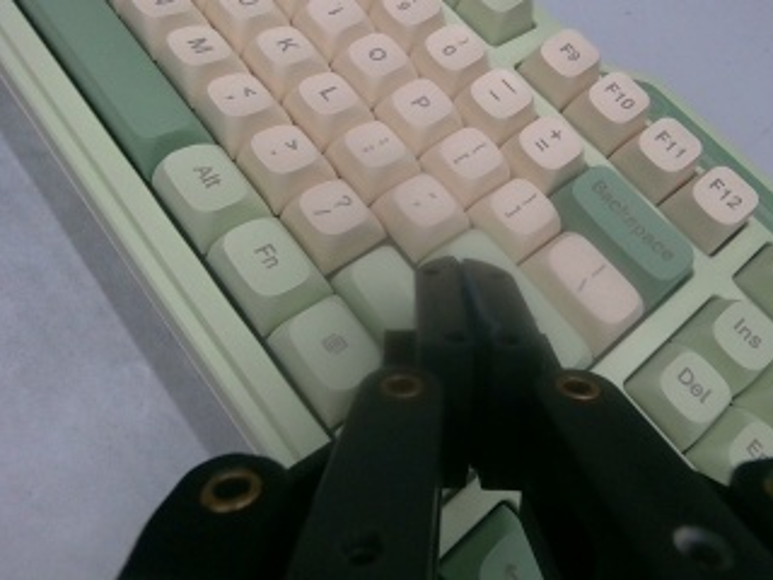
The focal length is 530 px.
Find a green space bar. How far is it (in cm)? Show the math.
Pixel: (153, 126)
Endpoints: (84, 94), (142, 50)
Apparent size = √((142 − 84)² + (94 − 50)²) = 73 px
True size ≈ 1.7 cm
Distance = focal length × true size / apparent size = 530 × 1.7 / 73 = 12.3 cm
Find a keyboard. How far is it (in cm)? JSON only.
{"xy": [307, 146], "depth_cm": 12.3}
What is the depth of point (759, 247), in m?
0.14
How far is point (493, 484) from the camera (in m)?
0.08
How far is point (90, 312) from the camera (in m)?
0.12
